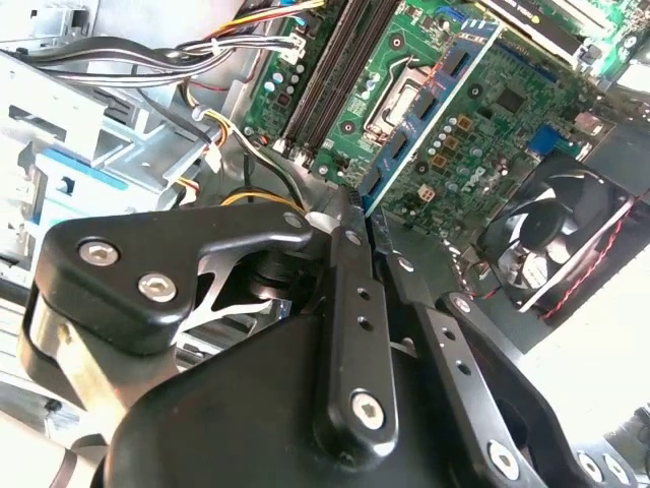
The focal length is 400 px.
(1) Is the separation between the spot at pixel [47, 204] and the camera under 50 centimeters? (yes/no)
Solution: yes
(2) Give me the depth of the spot at pixel [325, 416]. Use a full sentence.
Solution: The camera is separated from the spot at pixel [325, 416] by 6 centimeters.
(3) Compared with the ram located at [432, 107], is the spot at pixel [400, 376] closer to the camera? (yes/no)
Solution: yes
(4) distance camera the spot at pixel [602, 45]
Use a full sentence.
Solution: In this image, the depth of the spot at pixel [602, 45] is roughly 30 centimeters.
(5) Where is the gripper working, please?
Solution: Inside an open computer case.
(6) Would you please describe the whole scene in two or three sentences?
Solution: A black gripper with silver screws reaches into an open computer, holding a blue memory stick with dark chips on it. Behind it is a green motherboard with dark memory slots and a processor socket area. Bundles of coloured cables and metal framework are on the left, and a black fan with a red wire is on the right.
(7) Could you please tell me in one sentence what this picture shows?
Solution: A black robotic gripper is holding a thin blue memory stick over a green circuit board inside an open computer.
